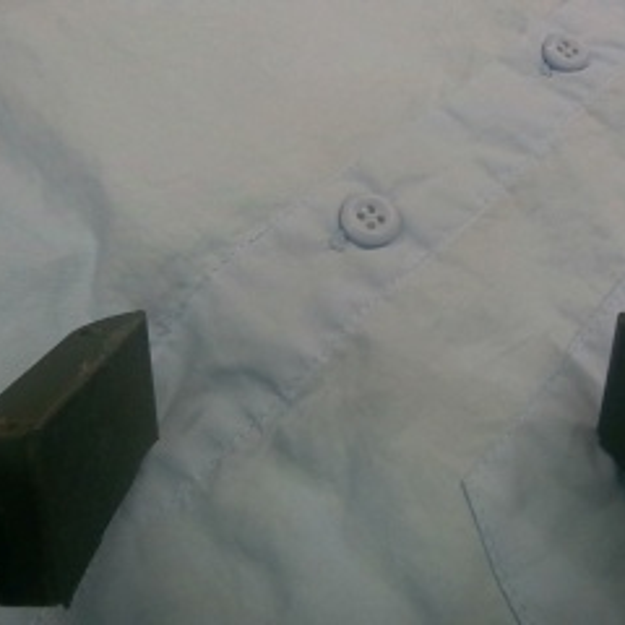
Measured from the camera, the button at x=371, y=222 is 13.7 cm away.
The button at x=371, y=222 has a width of 1.5 cm.
